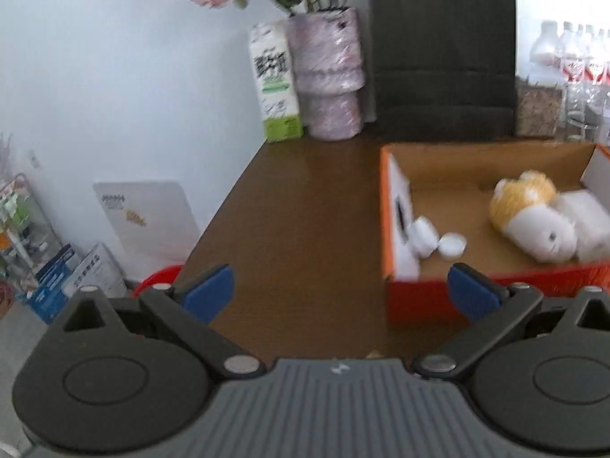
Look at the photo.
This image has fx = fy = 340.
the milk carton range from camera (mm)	604
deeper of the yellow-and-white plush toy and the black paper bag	black paper bag
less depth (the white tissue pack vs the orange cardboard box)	orange cardboard box
